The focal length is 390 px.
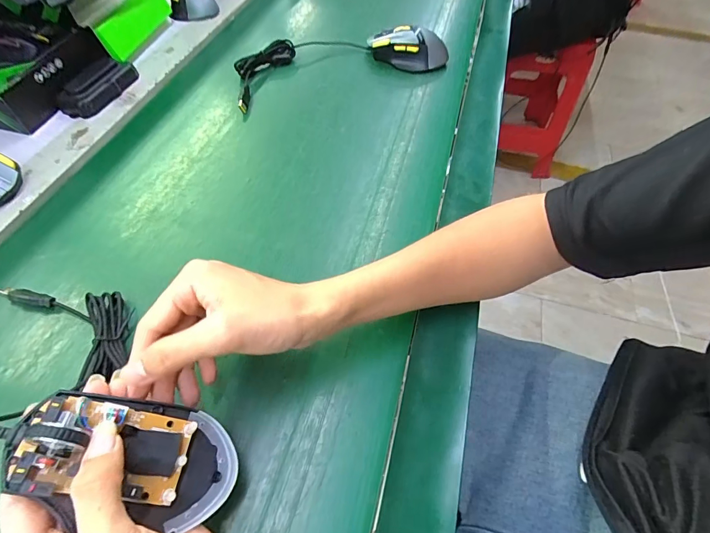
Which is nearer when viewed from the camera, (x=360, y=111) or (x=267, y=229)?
(x=267, y=229)

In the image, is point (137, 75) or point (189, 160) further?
point (137, 75)

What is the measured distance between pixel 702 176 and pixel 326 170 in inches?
12.65

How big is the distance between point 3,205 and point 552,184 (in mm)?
1662

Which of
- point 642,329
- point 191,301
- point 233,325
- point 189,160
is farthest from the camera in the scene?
point 642,329

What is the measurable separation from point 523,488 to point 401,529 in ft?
0.49

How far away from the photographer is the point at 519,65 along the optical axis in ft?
4.07

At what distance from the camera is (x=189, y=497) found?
22.5cm

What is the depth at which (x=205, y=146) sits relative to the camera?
1.502 feet

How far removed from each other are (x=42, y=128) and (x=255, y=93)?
256 millimetres

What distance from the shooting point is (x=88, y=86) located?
481 mm

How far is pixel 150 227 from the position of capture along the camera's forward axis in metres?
0.38

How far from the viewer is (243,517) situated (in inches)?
9.99

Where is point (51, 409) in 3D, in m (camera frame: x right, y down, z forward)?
(-0.158, 0.075, 0.202)

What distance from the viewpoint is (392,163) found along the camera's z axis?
1.485 ft

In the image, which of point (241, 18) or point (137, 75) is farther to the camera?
point (241, 18)

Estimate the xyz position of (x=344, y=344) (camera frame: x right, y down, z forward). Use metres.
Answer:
(-0.009, 0.065, 0.324)

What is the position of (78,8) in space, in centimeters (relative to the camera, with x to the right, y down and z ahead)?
(-40.6, -37.9, 56.9)

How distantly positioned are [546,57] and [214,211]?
1.25 metres

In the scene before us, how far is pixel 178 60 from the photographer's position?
1.815ft

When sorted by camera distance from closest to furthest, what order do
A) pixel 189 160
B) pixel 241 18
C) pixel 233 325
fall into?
pixel 233 325
pixel 189 160
pixel 241 18

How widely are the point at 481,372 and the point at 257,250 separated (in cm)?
25.8

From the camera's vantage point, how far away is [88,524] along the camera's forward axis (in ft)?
0.56
